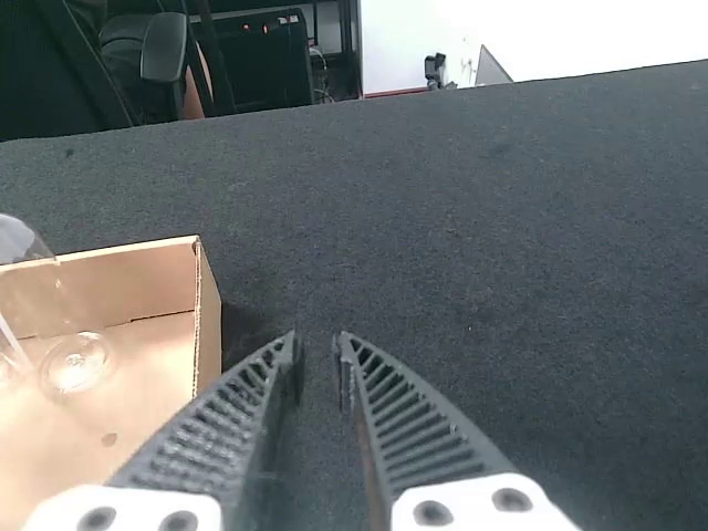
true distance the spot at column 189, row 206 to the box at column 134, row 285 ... 8.8 cm
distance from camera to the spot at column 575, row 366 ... 23.2 cm
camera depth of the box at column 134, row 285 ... 26.1 cm
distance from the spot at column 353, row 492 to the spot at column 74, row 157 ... 32.7 cm
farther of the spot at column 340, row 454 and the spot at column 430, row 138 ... the spot at column 430, row 138
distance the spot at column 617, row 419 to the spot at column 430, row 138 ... 21.8 cm
